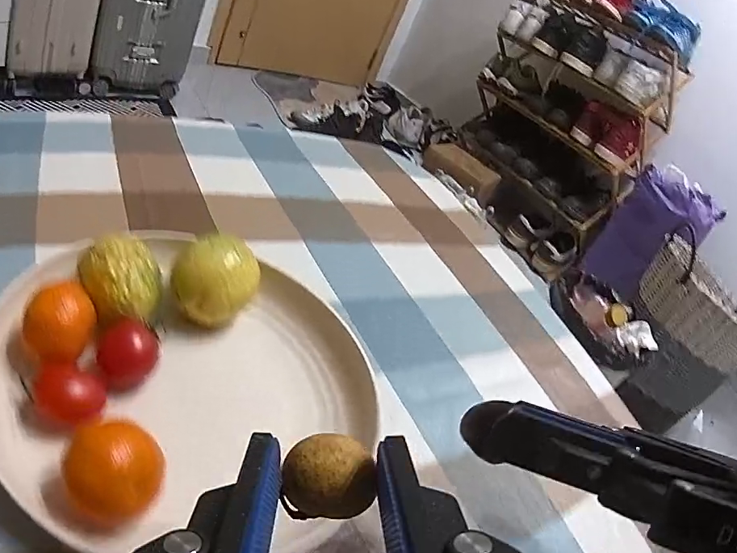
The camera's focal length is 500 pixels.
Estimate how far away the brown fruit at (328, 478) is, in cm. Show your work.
Actual size ≈ 2.4 cm
Opposite edges: (328, 433), (328, 519)
Apparent size = 519 - 433 = 86 px
Distance = focal length * actual size / apparent size = 500 * 2.4 / 86 = 14.0 cm
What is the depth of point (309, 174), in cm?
52.0
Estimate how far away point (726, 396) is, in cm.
178.2
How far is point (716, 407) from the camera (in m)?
1.662
